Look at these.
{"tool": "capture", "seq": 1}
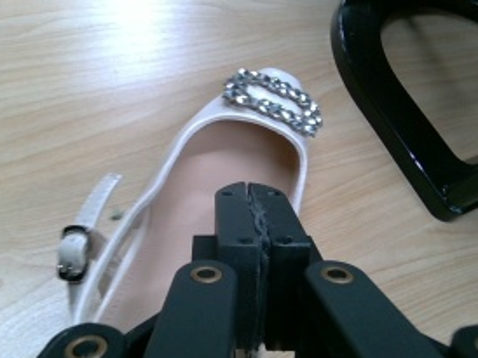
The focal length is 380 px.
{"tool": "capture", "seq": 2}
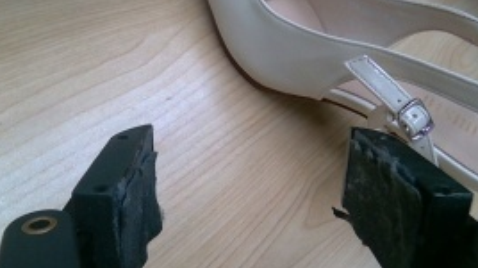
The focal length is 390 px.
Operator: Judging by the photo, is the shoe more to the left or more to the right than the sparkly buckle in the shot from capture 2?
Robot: Left.
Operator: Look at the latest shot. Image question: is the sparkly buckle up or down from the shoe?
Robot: Down.
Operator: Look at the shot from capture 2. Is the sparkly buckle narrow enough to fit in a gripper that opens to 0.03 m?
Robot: Yes.
